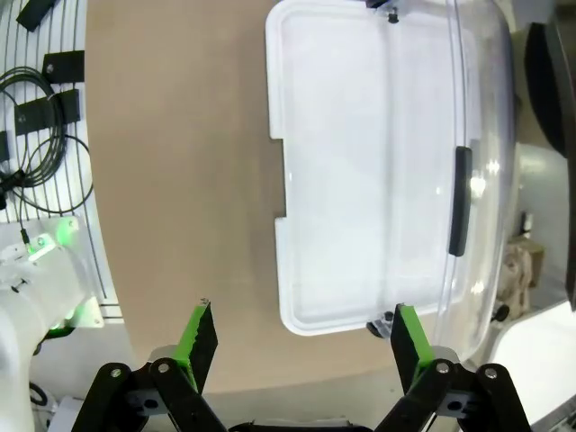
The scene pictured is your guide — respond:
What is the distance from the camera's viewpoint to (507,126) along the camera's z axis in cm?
23.9

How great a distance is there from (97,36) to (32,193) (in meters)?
0.347

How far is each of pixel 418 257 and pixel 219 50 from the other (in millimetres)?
405

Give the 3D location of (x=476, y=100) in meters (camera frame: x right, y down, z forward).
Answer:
(0.155, -0.102, 0.226)

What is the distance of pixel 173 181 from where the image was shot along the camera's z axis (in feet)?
1.293

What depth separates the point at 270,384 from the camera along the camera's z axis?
50.3 centimetres

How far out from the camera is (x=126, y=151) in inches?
14.76

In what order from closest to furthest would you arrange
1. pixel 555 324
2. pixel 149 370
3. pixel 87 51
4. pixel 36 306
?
pixel 149 370 → pixel 87 51 → pixel 36 306 → pixel 555 324

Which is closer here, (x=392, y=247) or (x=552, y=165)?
(x=392, y=247)

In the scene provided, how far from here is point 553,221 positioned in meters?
1.611

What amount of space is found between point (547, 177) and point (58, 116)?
89.33 inches

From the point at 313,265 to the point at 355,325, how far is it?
4.55 inches

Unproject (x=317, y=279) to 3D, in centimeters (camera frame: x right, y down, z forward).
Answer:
(3.9, 7.7, 45.0)

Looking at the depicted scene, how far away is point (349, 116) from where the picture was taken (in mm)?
398

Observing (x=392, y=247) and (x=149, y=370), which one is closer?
(x=149, y=370)

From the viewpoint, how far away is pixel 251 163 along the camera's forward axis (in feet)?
1.322

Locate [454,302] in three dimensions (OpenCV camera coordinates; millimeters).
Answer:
(154, 73, 271)

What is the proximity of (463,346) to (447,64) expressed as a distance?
0.379 meters

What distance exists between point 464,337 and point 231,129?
1.184 ft

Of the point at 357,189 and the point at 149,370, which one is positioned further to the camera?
the point at 357,189

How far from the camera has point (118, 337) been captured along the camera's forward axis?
1417 mm

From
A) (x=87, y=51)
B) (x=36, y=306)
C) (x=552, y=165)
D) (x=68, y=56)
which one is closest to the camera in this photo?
(x=87, y=51)

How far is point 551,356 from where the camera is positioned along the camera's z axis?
0.678 meters
